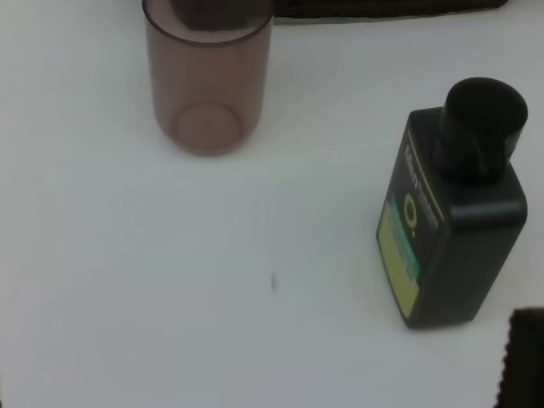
In the wrist camera image, does the pump bottle need to be moved right or left to be at the cup?
Answer: Left
Vertically in the image, from the pump bottle to the cup: up or down?
Answer: Up
